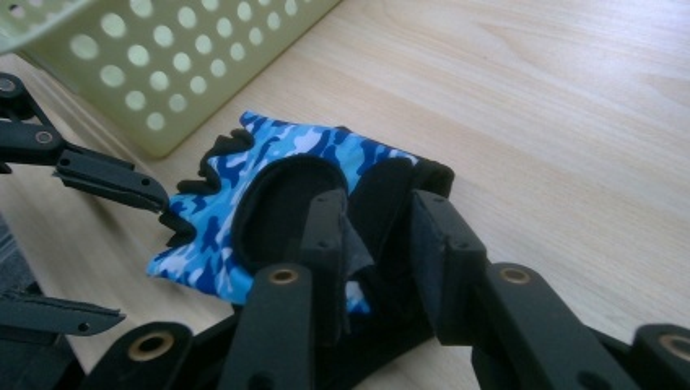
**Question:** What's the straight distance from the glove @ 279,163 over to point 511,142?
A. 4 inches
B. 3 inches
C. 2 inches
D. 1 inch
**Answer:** A. 4 inches

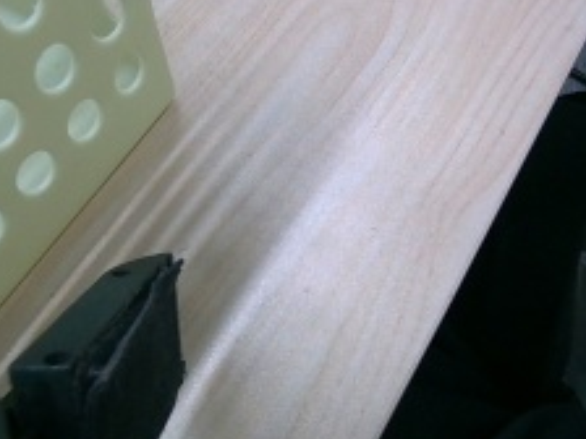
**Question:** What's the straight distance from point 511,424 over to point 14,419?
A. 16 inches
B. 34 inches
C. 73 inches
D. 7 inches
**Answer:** D. 7 inches

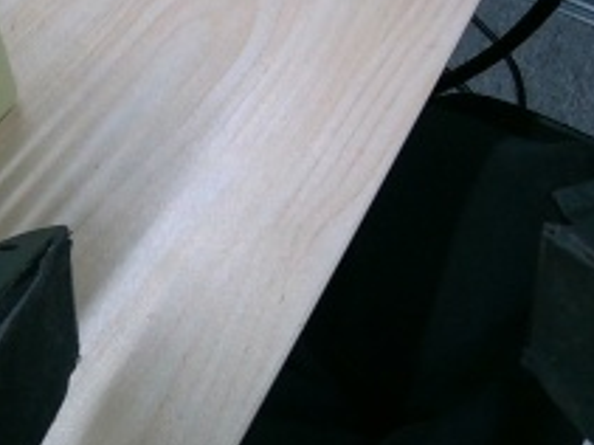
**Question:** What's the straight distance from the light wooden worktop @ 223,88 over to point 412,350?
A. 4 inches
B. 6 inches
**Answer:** B. 6 inches

